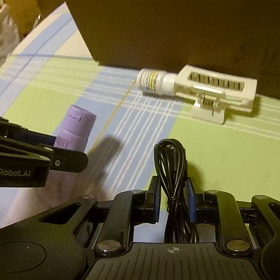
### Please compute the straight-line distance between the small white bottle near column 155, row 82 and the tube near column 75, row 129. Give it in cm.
10.4 centimetres

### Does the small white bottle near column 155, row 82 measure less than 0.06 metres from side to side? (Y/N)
Y

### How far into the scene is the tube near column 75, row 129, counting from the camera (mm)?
181 millimetres

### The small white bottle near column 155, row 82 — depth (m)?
0.242 metres

